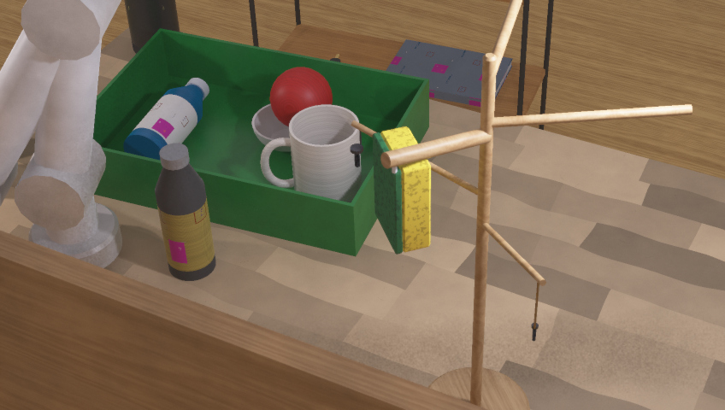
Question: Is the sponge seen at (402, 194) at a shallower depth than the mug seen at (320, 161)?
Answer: Yes.

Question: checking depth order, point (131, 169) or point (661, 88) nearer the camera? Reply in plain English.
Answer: Point (131, 169) is the nearer one.

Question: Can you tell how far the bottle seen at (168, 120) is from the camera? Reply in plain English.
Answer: 5.0 ft.

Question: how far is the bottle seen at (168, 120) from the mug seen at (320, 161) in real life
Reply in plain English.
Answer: Somewhere around 0.8 ft.

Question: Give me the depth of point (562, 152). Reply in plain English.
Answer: I'd say 5.0 ft.

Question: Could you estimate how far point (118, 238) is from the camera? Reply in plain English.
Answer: Somewhere near 4.6 ft.

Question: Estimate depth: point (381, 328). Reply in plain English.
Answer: It's about 4.3 ft away.

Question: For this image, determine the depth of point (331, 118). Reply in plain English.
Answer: It's 4.8 ft away.

